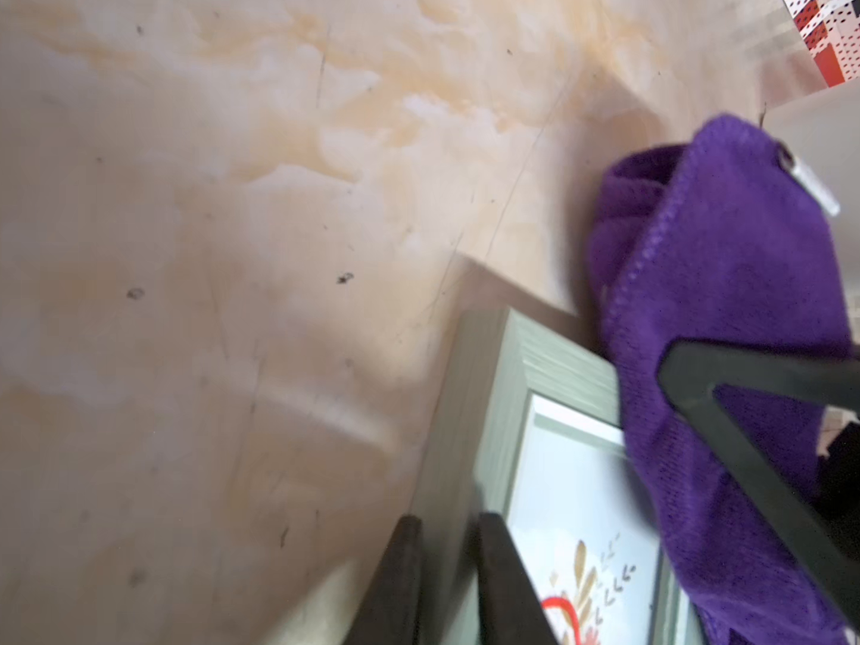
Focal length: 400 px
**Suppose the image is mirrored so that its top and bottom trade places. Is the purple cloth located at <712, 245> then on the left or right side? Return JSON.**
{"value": "right"}

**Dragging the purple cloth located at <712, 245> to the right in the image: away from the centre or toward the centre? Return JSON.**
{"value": "away from the centre"}

